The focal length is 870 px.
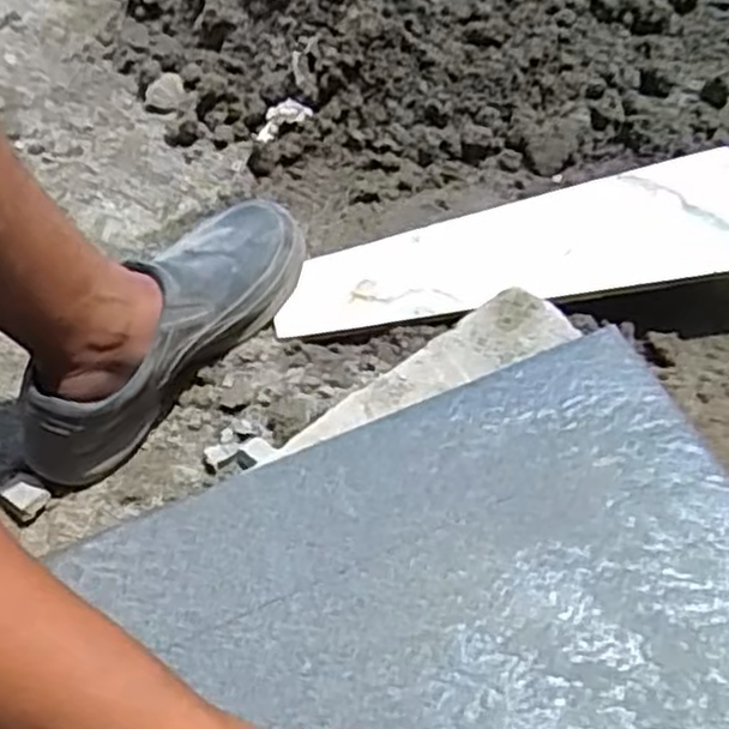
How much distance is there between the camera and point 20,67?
2.963 ft

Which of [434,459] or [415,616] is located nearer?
[415,616]

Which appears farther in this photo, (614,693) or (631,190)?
(631,190)

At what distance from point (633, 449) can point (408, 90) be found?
427 mm

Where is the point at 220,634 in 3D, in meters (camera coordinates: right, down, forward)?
(-0.077, 0.145, 0.461)

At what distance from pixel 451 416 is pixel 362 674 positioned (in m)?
0.166

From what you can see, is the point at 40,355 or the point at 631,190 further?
the point at 631,190

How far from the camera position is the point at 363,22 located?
0.786 meters

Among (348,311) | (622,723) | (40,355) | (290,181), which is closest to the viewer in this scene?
(622,723)

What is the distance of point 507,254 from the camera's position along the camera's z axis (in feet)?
2.288

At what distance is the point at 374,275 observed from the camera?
70.6 centimetres

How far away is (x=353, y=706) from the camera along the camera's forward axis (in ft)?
1.429

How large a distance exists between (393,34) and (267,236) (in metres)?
0.250

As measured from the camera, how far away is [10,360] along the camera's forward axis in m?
0.677

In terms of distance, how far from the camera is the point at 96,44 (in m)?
0.927

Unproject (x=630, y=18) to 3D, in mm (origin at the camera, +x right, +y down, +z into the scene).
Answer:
(265, -343, 876)

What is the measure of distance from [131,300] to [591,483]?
316mm

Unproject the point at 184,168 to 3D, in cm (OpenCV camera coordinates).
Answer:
(-16.8, -18.3, 82.9)

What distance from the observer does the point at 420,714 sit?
43.1cm

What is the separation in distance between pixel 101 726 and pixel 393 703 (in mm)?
169

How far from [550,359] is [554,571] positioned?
0.147 metres

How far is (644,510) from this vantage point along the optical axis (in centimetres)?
48.9

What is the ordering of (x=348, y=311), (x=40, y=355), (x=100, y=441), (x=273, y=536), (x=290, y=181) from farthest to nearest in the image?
(x=290, y=181) → (x=348, y=311) → (x=100, y=441) → (x=40, y=355) → (x=273, y=536)
